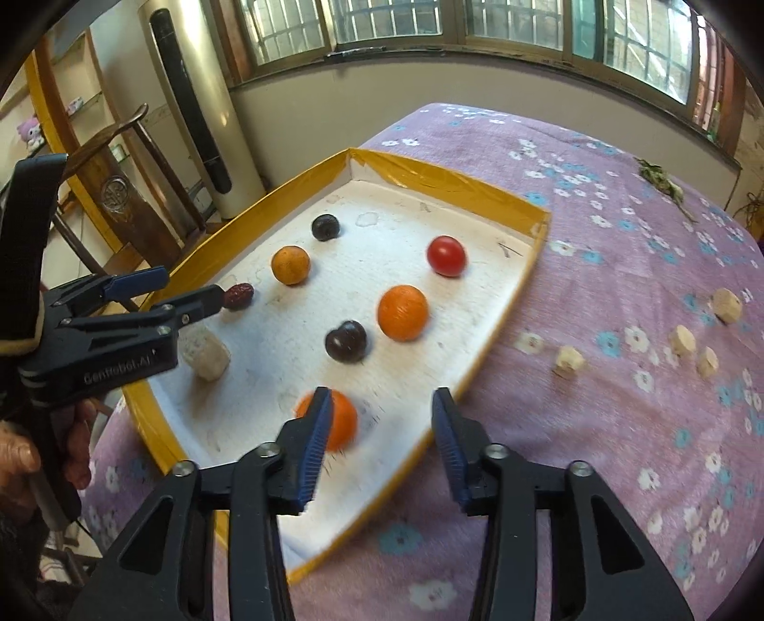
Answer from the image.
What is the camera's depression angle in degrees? 54 degrees
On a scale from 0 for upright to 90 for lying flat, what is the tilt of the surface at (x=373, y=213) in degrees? 88 degrees
